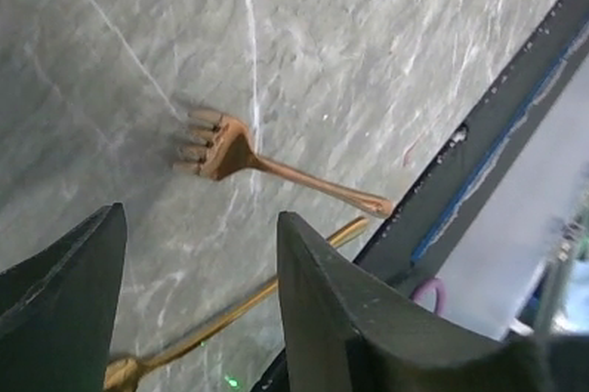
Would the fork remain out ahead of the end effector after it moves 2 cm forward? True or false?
True.
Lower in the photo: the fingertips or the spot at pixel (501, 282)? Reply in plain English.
In the photo, the spot at pixel (501, 282) appears lower than the fingertips.
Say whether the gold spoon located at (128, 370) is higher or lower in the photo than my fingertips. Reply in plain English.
In the photo, the gold spoon located at (128, 370) appears lower than the fingertips.
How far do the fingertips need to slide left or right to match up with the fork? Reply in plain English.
The left/right displacement of the fork relative to the tool tip is 0.7 cm to the right.
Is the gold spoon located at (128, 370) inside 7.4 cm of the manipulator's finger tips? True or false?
False.
